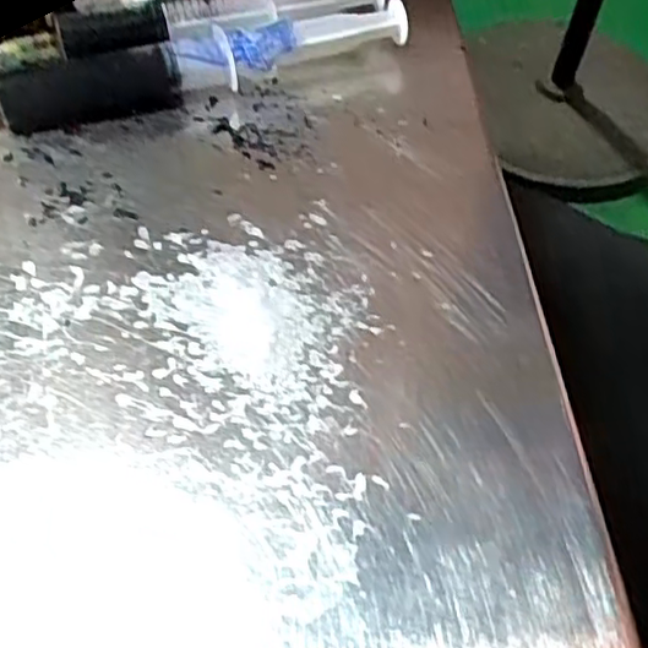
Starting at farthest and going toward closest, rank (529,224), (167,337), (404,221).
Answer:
(529,224) → (404,221) → (167,337)

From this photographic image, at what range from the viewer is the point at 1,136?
0.279 metres

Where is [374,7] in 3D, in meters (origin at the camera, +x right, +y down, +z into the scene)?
(0.019, -0.120, 0.319)

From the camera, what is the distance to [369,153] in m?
0.284

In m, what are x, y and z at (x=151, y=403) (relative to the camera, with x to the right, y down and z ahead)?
(-0.050, 0.023, 0.239)

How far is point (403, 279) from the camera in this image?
0.830 ft

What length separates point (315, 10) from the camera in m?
0.307

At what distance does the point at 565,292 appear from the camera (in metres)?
0.336

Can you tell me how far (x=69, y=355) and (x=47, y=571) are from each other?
6.5cm

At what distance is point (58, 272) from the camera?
24.9 centimetres

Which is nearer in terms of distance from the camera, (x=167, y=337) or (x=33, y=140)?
(x=167, y=337)

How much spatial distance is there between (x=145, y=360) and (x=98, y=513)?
0.049 m

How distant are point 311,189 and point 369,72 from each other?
0.246 ft

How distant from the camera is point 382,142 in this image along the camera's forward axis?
288mm

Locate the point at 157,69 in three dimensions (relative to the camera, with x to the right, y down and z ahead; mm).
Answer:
(-57, -87, 285)

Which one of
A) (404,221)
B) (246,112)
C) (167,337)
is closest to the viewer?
(167,337)

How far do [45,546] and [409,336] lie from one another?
12.5cm

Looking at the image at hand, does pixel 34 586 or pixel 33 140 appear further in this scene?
pixel 33 140

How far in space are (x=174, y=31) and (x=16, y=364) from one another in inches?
5.31

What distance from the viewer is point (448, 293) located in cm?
25.2

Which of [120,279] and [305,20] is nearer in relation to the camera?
[120,279]

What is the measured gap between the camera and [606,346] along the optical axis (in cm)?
34.1
